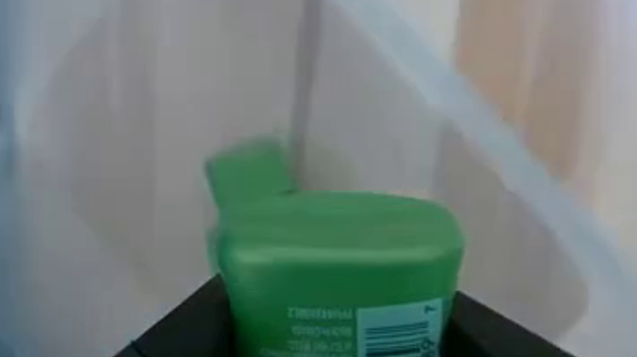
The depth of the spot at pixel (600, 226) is 17.1 centimeters.
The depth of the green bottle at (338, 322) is 7.9 centimeters.
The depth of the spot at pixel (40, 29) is 18.6 centimeters.
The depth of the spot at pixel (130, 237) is 19.7 centimeters.
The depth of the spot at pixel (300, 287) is 7.9 centimeters.
